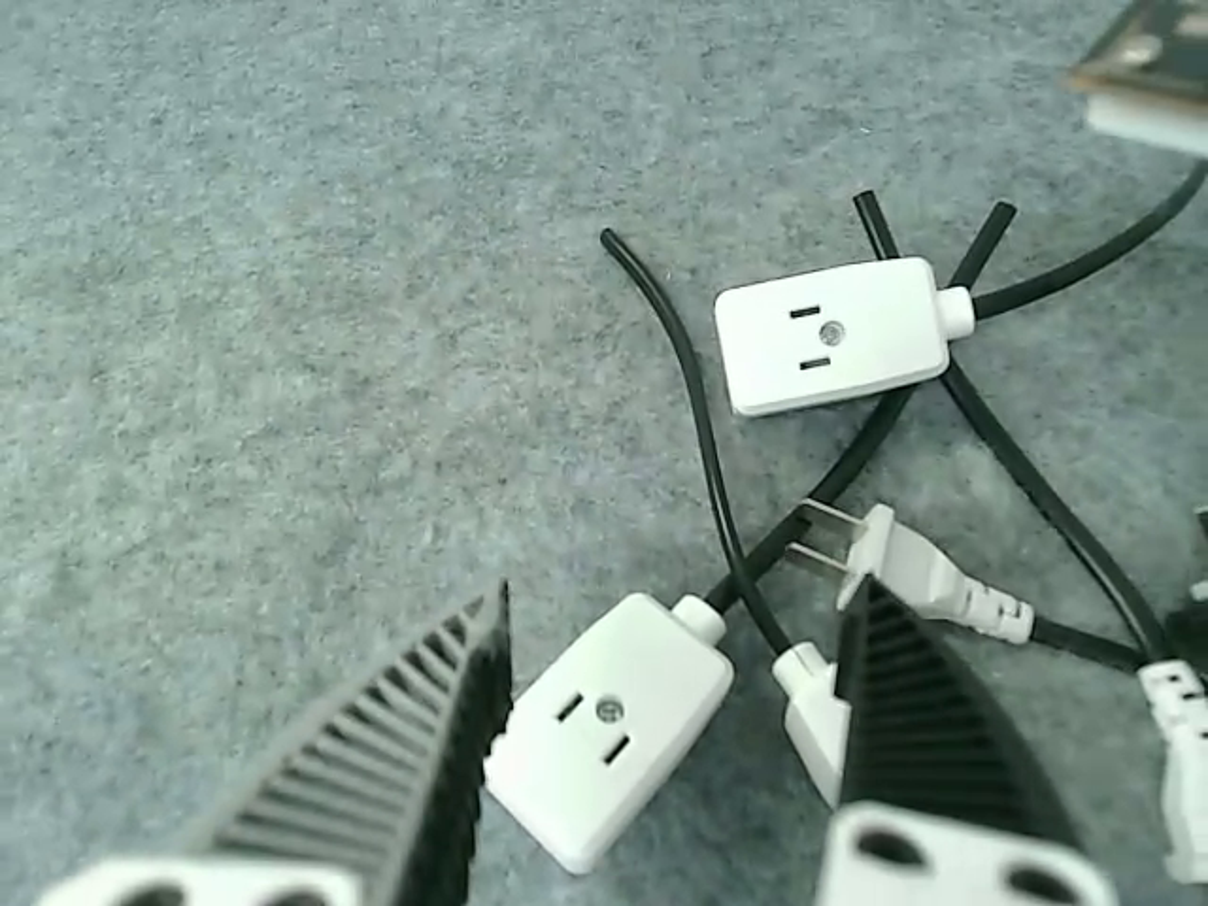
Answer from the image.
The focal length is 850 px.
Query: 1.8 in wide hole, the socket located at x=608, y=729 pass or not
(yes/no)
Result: yes
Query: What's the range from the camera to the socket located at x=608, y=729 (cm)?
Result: approx. 16.3 cm
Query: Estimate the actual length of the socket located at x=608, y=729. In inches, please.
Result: approx. 2.2 in
